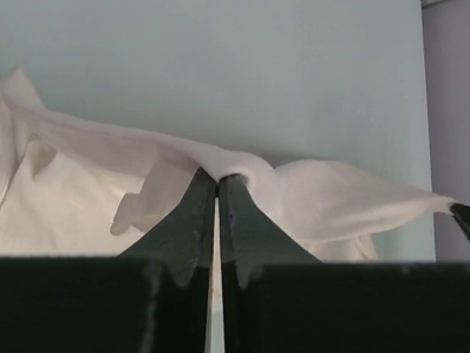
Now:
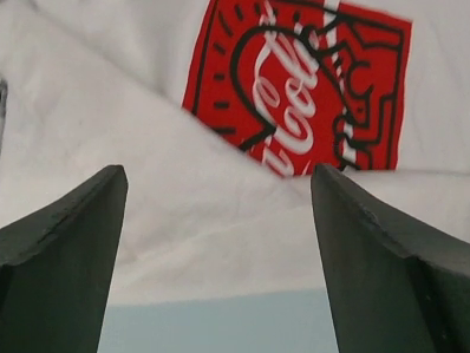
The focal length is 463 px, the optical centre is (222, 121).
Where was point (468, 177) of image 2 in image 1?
[347, 162]
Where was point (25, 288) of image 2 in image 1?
on the gripper
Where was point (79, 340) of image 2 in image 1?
on the gripper
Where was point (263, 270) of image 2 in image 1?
hidden
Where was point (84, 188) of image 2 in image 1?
on the gripper
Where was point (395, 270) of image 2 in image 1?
on the gripper
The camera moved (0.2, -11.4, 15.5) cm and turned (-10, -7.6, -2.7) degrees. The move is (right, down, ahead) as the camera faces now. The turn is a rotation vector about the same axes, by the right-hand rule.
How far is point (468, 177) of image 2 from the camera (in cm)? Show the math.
In image 1: (347, 162)
Lens distortion: small
With the camera's turn undone = (347, 162) rotated by (10, 7.6, 2.7) degrees = (415, 89)
Shift in y = 89 - 177 = -88 px
Pixels from centre = 89 - 121 = -32 px
Depth = (focal length * move down - pixels from centre * move ahead) / shift = (463 * (-11.4) - (-32) * 15.5) / (-88) = (-5278.2 - (-496)) / (-88) = -4782.2 / (-88) = 54.3 cm
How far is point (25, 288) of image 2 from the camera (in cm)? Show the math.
In image 1: it moves with the camera, so can't triangulate
Depth by eye ~ 7.5 cm
